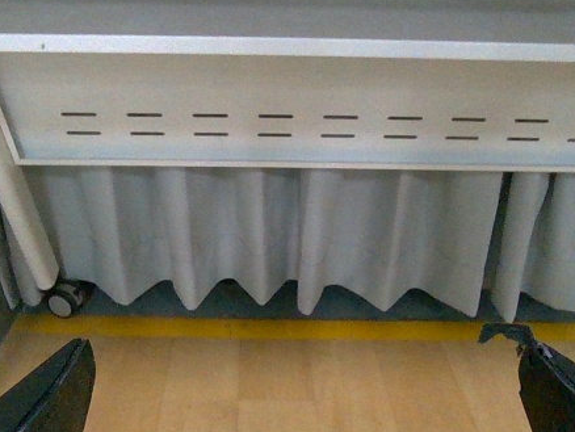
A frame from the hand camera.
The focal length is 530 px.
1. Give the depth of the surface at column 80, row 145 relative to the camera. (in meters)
0.70 m
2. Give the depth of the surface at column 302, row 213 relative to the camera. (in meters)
0.82 m
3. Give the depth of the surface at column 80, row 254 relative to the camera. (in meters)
0.87 m
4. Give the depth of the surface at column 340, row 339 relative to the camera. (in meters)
0.91 m
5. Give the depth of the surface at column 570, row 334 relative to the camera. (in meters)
0.92 m
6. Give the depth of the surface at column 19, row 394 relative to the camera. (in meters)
0.08 m
